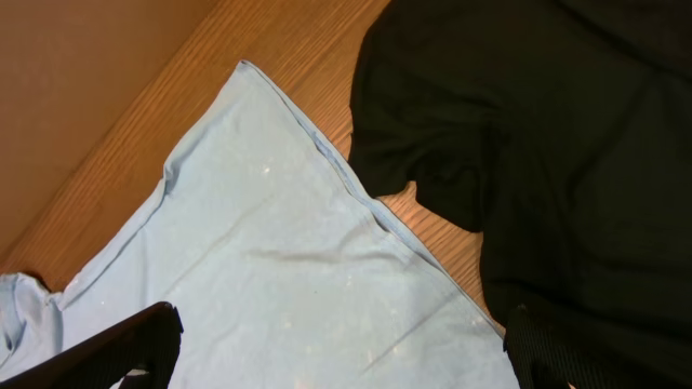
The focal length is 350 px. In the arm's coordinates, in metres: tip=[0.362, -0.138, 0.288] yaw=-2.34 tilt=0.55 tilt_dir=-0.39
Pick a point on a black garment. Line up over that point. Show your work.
Black garment: at (522, 95)
Where the gripper would land: (403, 246)
Gap right in the picture: about 0.122 m
Gap up in the picture: about 0.154 m
Picture right, in the arm's axes = (cos(yaw), sin(yaw)) = (cos(-2.34), sin(-2.34)) = (-0.696, -0.718)
Picture up, in the arm's axes = (-sin(yaw), cos(yaw)) = (0.718, -0.696)
Move = gap right * picture right + gap up * picture up = 0.122 * (-0.696, -0.718) + 0.154 * (0.718, -0.696) = (0.026, -0.195) m
New position = tip + move = (0.362, -0.138) + (0.026, -0.195) = (0.388, -0.333) m
Distance to move = sqrt(0.026^2 + (-0.195)^2) = 0.197 m
Lined up before moving (within 0.02 m)? 0.197 >= 0.02, so no
